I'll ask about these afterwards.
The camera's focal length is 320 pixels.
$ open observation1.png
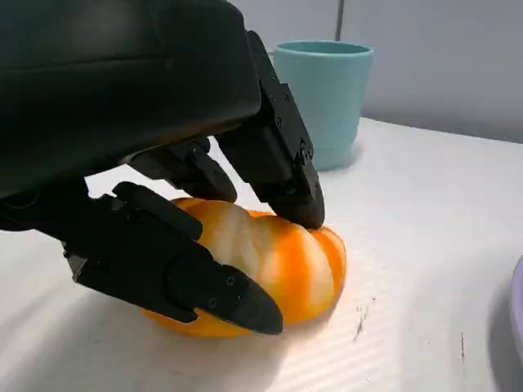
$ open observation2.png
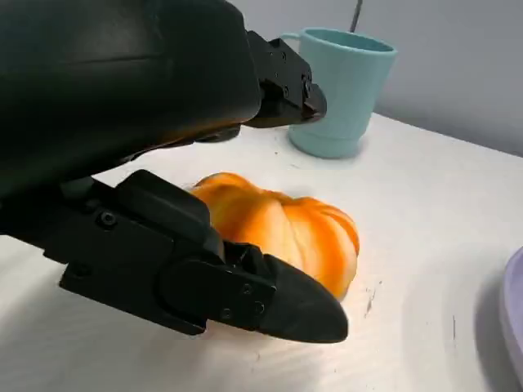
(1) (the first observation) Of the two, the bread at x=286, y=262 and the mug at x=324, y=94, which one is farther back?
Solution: the mug
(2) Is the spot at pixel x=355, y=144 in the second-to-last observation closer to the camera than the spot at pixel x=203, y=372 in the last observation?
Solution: no
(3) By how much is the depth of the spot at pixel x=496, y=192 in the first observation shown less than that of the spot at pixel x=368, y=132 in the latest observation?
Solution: 10.3 cm
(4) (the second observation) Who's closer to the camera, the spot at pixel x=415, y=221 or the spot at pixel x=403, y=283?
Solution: the spot at pixel x=403, y=283
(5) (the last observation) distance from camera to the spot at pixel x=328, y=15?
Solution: 36.4 cm
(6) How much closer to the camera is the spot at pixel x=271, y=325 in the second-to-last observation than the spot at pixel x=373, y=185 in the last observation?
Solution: 15.8 cm
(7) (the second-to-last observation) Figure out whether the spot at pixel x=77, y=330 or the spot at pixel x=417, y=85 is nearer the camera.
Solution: the spot at pixel x=77, y=330
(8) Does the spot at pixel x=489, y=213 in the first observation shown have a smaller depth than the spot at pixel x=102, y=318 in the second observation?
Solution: no
